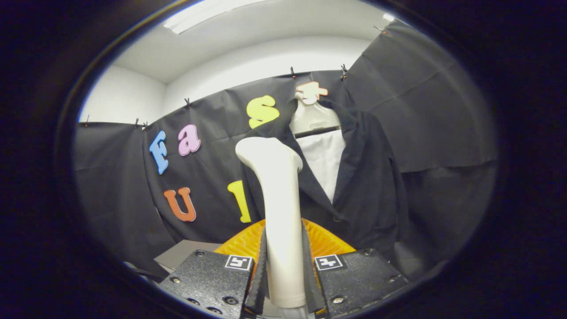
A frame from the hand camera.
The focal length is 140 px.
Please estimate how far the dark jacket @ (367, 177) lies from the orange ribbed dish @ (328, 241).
26.5cm
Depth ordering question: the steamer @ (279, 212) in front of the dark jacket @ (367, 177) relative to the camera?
yes
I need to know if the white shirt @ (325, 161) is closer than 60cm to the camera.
yes
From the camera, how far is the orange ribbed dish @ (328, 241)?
8.8cm
